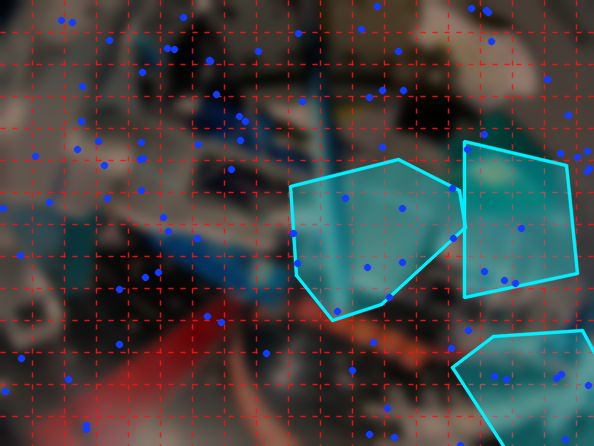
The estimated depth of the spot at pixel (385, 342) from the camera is 5.95 m.
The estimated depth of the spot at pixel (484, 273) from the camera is 3.87 m.
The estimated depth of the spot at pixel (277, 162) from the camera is 2.32 m.
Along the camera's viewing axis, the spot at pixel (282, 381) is 4.16 m out.
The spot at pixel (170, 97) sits 1.06 m from the camera.
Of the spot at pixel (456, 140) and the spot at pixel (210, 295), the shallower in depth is the spot at pixel (456, 140).
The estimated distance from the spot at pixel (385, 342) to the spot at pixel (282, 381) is 3.49 m.
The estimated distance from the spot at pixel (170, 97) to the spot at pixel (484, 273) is 6.10 m.
